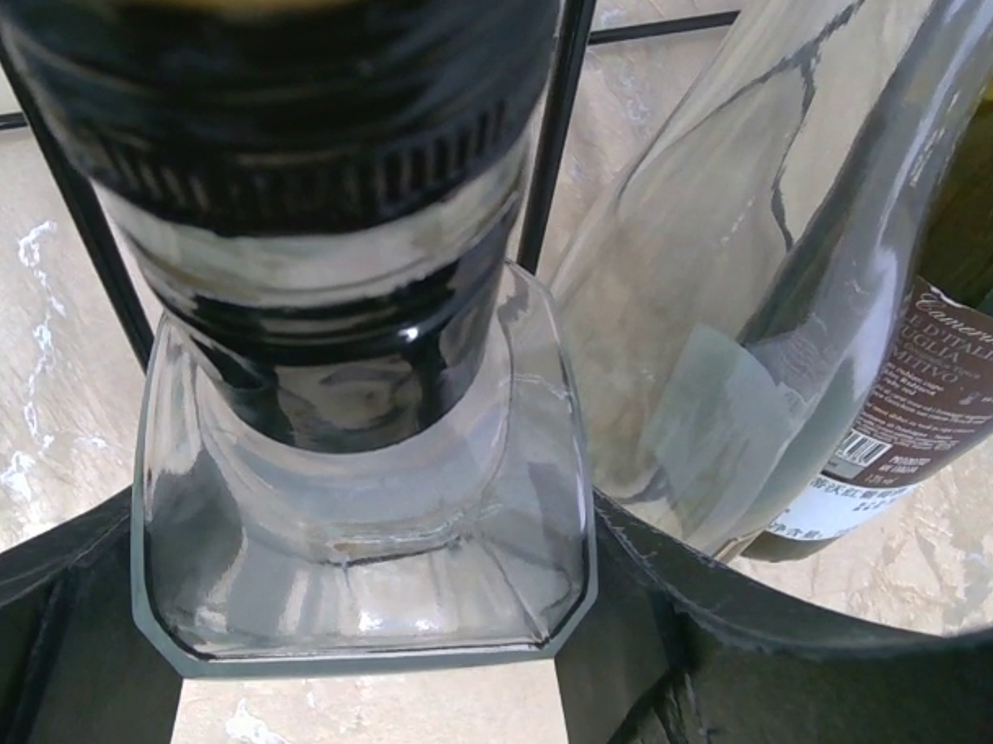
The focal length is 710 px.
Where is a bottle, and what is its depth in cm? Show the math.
Position in the image: (731, 279)
Opposite edges: (653, 145), (911, 274)
Size in the image = sqrt((911 - 653)^2 + (274 - 145)^2) = 288 px
Real size ≈ 5.2 cm
Distance = focal length * real size / size in the image = 710 * 5.2 / 288 = 12.8 cm
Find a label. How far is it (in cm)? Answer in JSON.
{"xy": [970, 369], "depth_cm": 17.0}
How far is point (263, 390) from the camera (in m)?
0.088
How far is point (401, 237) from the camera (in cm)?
6.8
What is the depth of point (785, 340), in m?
0.138
